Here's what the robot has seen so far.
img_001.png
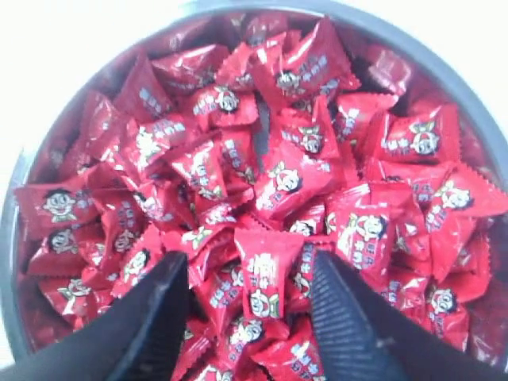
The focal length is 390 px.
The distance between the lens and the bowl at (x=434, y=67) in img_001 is 16.7 cm.
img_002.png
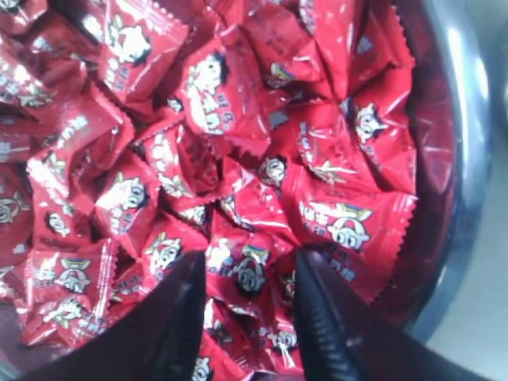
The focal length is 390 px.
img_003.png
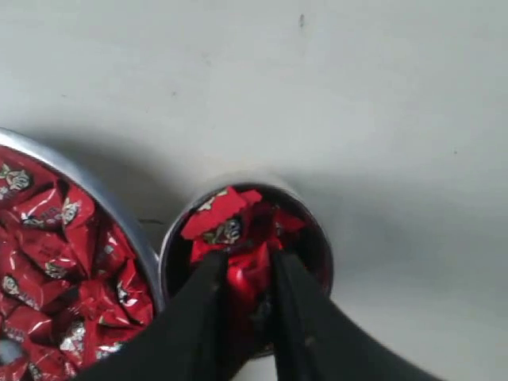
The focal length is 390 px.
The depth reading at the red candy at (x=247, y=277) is 9.9 cm.
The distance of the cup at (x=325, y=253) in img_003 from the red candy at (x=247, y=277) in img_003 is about 6.1 cm.
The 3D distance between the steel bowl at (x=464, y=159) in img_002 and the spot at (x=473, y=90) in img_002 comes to 1.8 cm.
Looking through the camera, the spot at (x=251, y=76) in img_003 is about 22.5 cm away.
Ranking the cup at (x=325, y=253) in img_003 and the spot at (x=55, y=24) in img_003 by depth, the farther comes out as the spot at (x=55, y=24) in img_003.
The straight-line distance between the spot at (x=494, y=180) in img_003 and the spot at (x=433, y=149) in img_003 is 4.0 cm.
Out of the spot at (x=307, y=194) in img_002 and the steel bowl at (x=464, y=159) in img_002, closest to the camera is the steel bowl at (x=464, y=159) in img_002.
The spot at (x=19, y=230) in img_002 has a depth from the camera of 17.4 cm.
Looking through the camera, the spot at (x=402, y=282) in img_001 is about 18.3 cm away.
